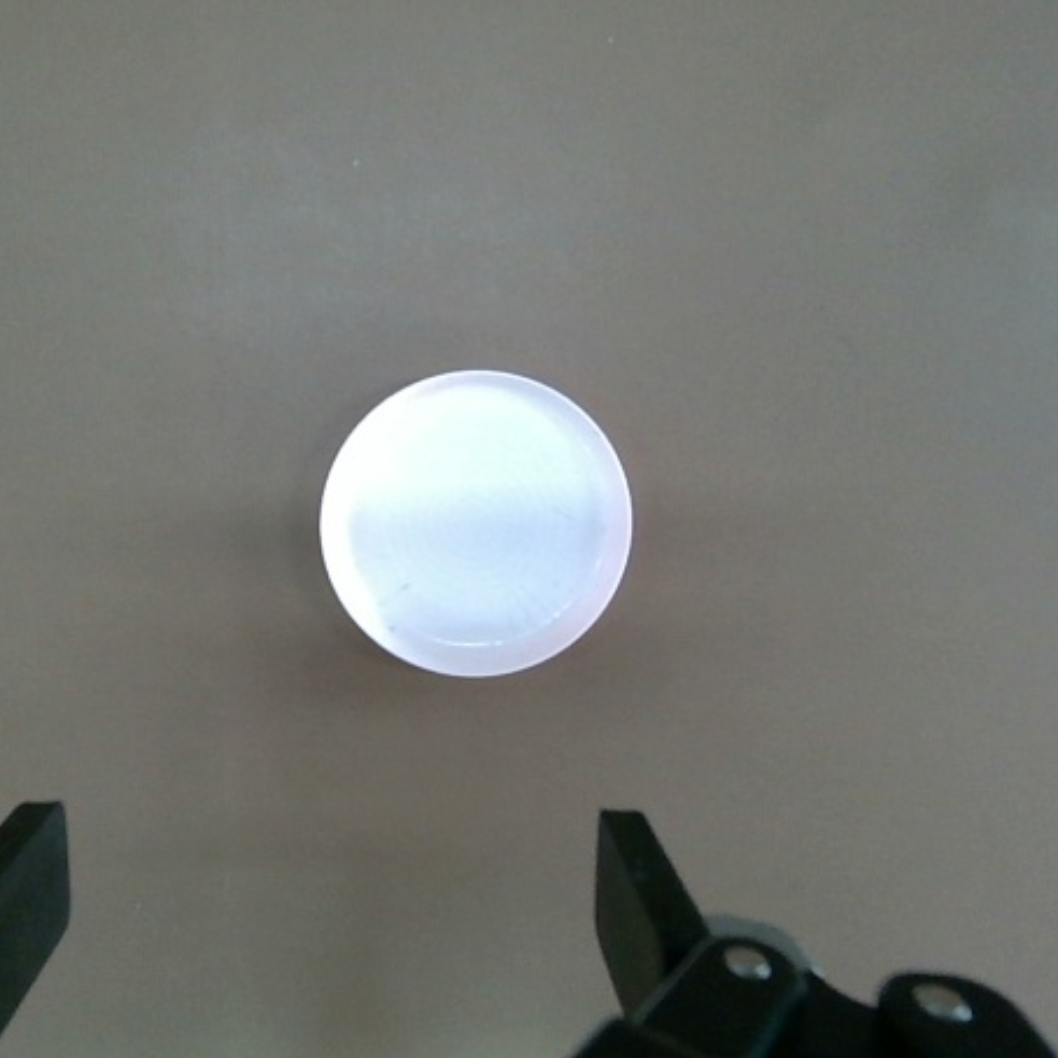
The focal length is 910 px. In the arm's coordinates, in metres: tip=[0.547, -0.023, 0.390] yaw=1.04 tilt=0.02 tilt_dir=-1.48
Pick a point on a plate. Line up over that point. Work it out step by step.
Plate: at (474, 499)
Going straight down, the gripper lands at: (387, 518)
Gap right in the image ≈ 0.053 m
Gap up in the image ≈ 0.011 m
Image right, in the arm's axes = (cos(yaw), sin(yaw)) = (cos(1.04), sin(1.04)) = (0.506, 0.862)
Image up, in the arm's axes = (-sin(yaw), cos(yaw)) = (-0.862, 0.506)
Move = gap right * image right + gap up * image up = 0.053 * (0.506, 0.862) + 0.011 * (-0.862, 0.506) = (0.017, 0.051) m
Goal = tip + move = (0.547, -0.023) + (0.017, 0.051) = (0.564, 0.028) m
Length of the move = sqrt(0.017^2 + 0.051^2) = 0.054 m
Lined up already (within 0.02 m)? 0.054 >= 0.02, so no
